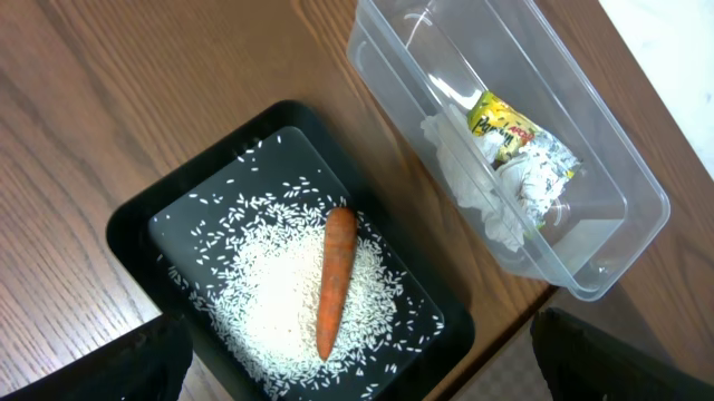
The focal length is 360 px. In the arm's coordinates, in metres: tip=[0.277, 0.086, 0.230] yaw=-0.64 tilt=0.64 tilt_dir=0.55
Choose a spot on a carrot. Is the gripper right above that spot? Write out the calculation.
Carrot: pixel (340, 227)
Spot straight below the gripper: (287, 271)
Offset right in the image ≈ 0.042 m
Offset up in the image ≈ 0.039 m
Image right, in the arm's axes = (cos(yaw), sin(yaw)) = (cos(-0.64), sin(-0.64)) = (0.802, -0.597)
Image up, in the arm's axes = (-sin(yaw), cos(yaw)) = (0.597, 0.802)
Move = offset right * image right + offset up * image up = 0.042 * (0.802, -0.597) + 0.039 * (0.597, 0.802) = (0.057, 0.006) m
New position = tip + move = (0.277, 0.086) + (0.057, 0.006) = (0.334, 0.092) m
Length of the move = sqrt(0.057^2 + 0.006^2) = 0.057 m
Lined up (within 0.02 m)? 0.057 >= 0.02, so no
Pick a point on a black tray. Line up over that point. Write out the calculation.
Black tray: pixel (288, 118)
Spot straight below the gripper: (287, 271)
Offset right in the image ≈ -0.004 m
Offset up in the image ≈ 0.137 m
Image right, in the arm's axes = (cos(yaw), sin(yaw)) = (cos(-0.64), sin(-0.64)) = (0.802, -0.597)
Image up, in the arm's axes = (-sin(yaw), cos(yaw)) = (0.597, 0.802)
Move = offset right * image right + offset up * image up = -0.004 * (0.802, -0.597) + 0.137 * (0.597, 0.802) = (0.079, 0.112) m
New position = tip + move = (0.277, 0.086) + (0.079, 0.112) = (0.356, 0.198) m
Length of the move = sqrt(0.079^2 + 0.112^2) = 0.137 m
Already lined up (within 0.02 m)? 0.137 >= 0.02, so no
